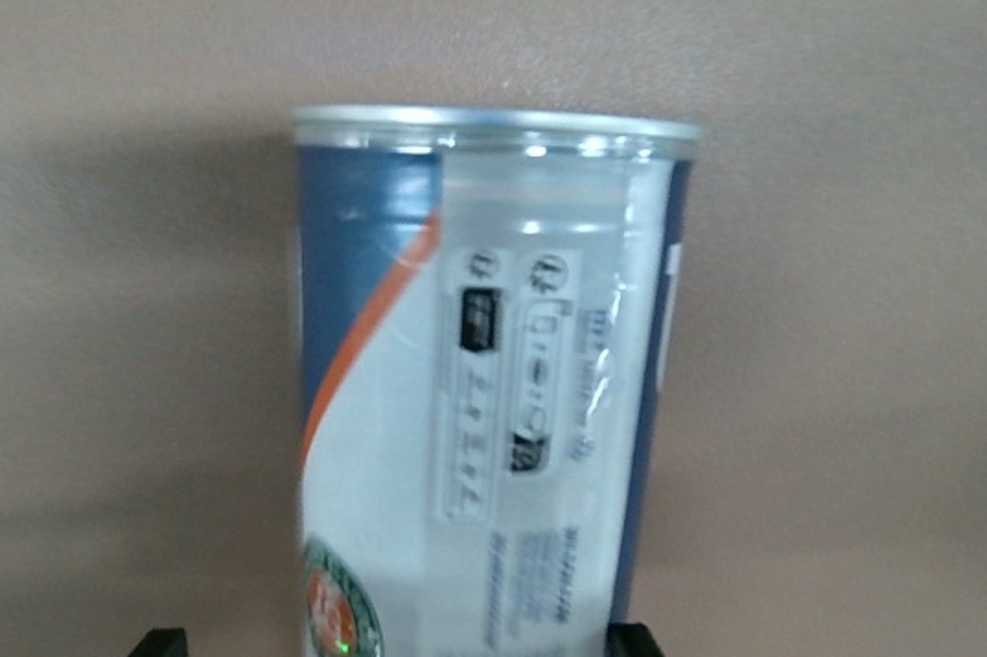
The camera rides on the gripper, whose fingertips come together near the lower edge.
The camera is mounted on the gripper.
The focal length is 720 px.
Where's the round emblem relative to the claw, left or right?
left

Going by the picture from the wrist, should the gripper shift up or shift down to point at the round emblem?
up

